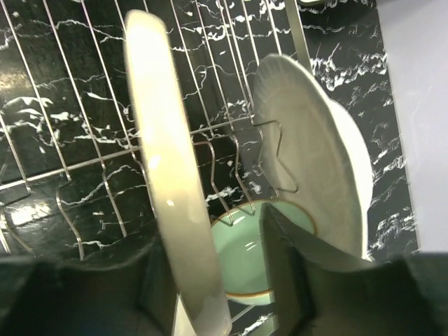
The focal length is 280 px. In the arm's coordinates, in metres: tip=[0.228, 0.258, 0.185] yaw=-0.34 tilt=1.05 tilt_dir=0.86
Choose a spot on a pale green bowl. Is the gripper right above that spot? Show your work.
Pale green bowl: at (245, 263)
Spot straight below the gripper: (140, 198)
Error right in the image ≈ 0.070 m
Error up in the image ≈ -0.058 m
Image right, in the arm's axes = (cos(yaw), sin(yaw)) = (cos(-0.34), sin(-0.34)) = (0.943, -0.333)
Image up, in the arm's axes = (-sin(yaw), cos(yaw)) = (0.333, 0.943)
Move = error right · image right + error up · image up = 0.070 · (0.943, -0.333) + (-0.058) · (0.333, 0.943) = (0.047, -0.078) m
Target = tip + move = (0.228, 0.258) + (0.047, -0.078) = (0.275, 0.180) m
Length of the move = √(0.047² + (-0.078)²) = 0.091 m
Lined up (within 0.02 m)? 0.091 ≥ 0.02, so no
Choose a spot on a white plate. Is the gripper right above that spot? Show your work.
White plate: at (316, 162)
Spot straight below the gripper: (140, 198)
Error right in the image ≈ 0.097 m
Error up in the image ≈ 0.030 m
Image right, in the arm's axes = (cos(yaw), sin(yaw)) = (cos(-0.34), sin(-0.34)) = (0.943, -0.333)
Image up, in the arm's axes = (-sin(yaw), cos(yaw)) = (0.333, 0.943)
Move = error right · image right + error up · image up = 0.097 · (0.943, -0.333) + 0.030 · (0.333, 0.943) = (0.101, -0.004) m
Target = tip + move = (0.228, 0.258) + (0.101, -0.004) = (0.329, 0.254) m
Length of the move = √(0.101² + (-0.004)²) = 0.101 m
Lined up (within 0.02 m)? 0.101 ≥ 0.02, so no
